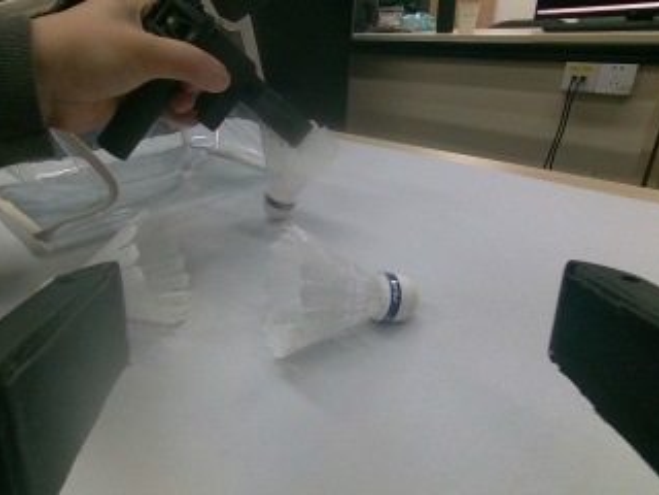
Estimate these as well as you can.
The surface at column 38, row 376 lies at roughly 5.8 centimetres from the camera.
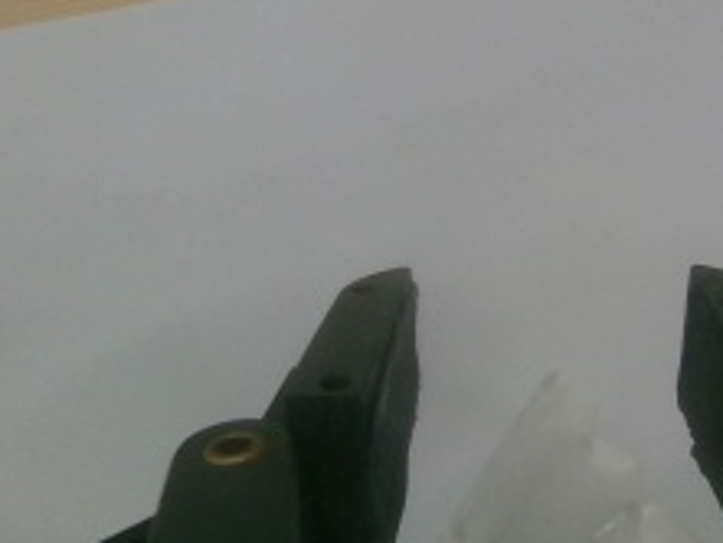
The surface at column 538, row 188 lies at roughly 20.3 centimetres from the camera.
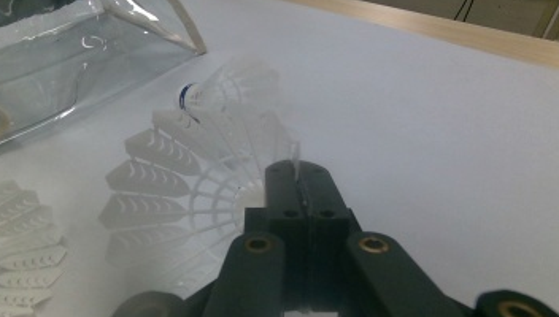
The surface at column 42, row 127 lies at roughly 26.5 centimetres from the camera.
